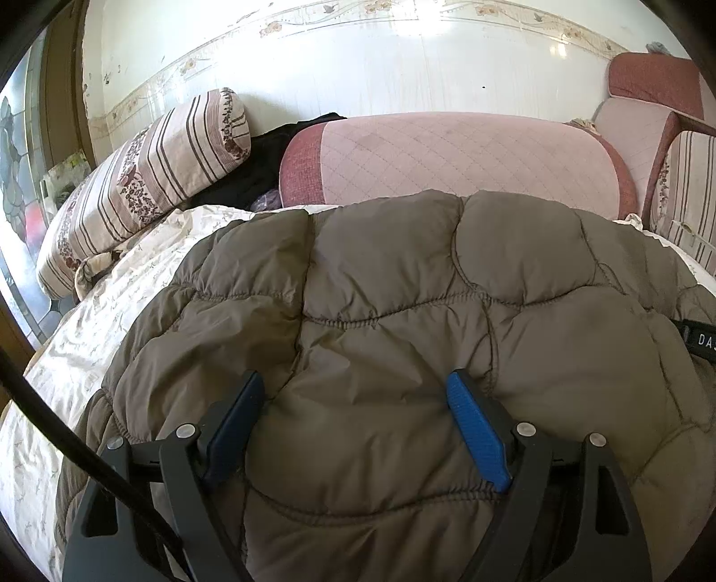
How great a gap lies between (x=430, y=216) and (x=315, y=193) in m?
0.37

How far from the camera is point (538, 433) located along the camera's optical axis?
6.3 centimetres

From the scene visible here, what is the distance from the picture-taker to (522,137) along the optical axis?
38.4 cm

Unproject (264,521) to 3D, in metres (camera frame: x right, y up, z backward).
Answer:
(-0.032, -0.078, -0.069)

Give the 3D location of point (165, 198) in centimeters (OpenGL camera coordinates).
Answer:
(-41.3, 21.9, -46.2)

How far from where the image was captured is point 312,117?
0.63 m

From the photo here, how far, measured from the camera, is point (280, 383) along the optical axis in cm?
11.8

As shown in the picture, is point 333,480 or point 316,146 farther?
point 316,146

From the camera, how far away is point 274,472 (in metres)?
0.08

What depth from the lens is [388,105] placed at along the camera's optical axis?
0.59 metres

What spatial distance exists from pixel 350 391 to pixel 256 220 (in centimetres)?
15.6

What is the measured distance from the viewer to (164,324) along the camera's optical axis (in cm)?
14.3

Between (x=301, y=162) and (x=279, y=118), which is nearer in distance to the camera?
(x=301, y=162)

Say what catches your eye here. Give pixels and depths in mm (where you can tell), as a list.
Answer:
- large olive-brown quilted puffer jacket (402, 291): 134 mm
- pink quilted cushion (447, 152): 406 mm
- dark garment (250, 175): 531 mm
- black cable (67, 430)

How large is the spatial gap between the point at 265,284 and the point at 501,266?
12.6cm

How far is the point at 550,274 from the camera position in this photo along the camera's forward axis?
114mm

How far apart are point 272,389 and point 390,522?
75 millimetres

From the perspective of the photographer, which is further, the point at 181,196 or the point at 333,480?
the point at 181,196
